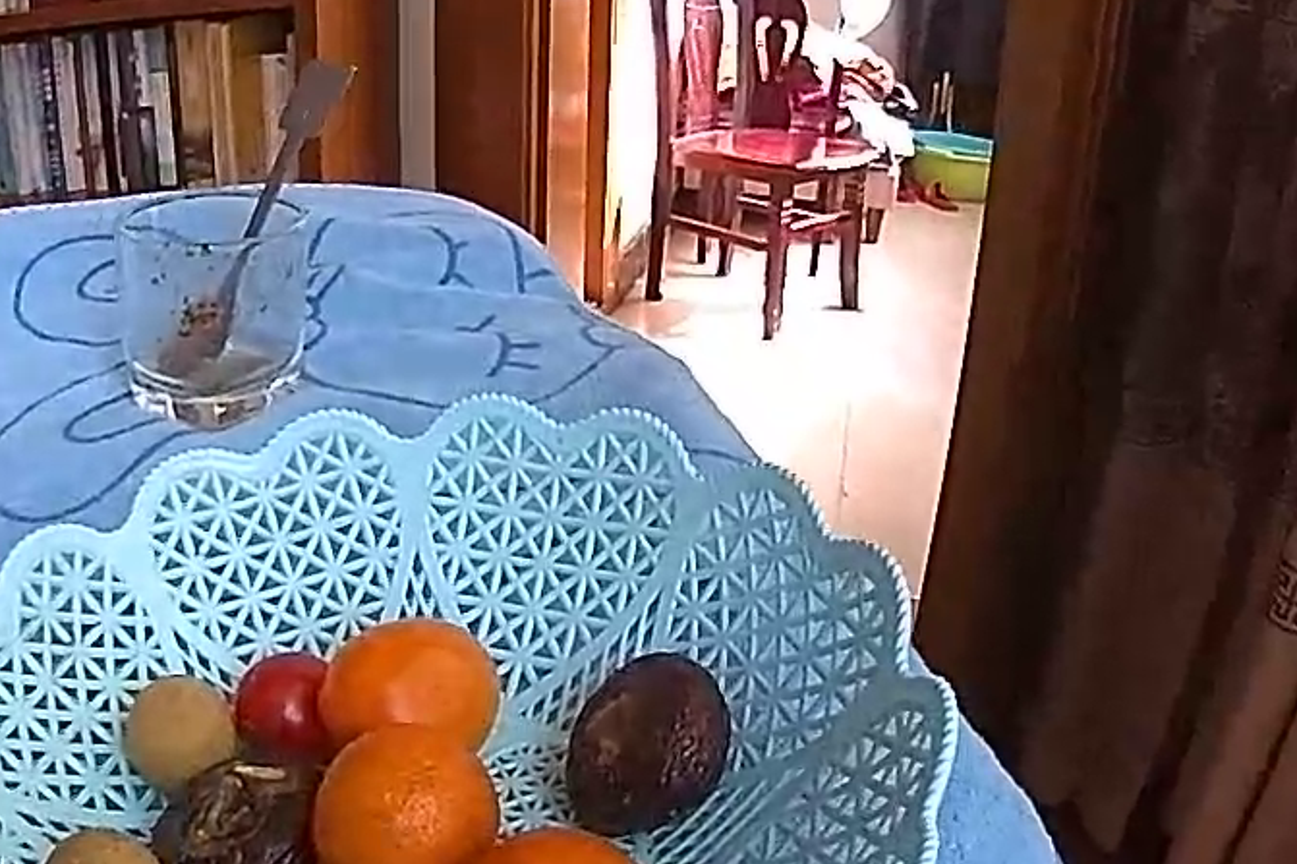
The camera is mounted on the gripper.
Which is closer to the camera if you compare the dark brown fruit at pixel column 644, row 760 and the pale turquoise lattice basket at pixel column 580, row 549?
Should be the dark brown fruit.
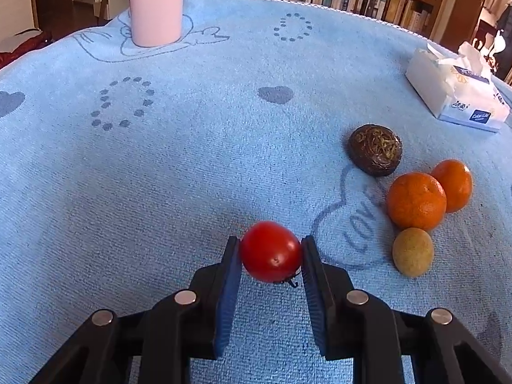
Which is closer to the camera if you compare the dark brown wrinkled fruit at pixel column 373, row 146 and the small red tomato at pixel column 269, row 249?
Should be the small red tomato.
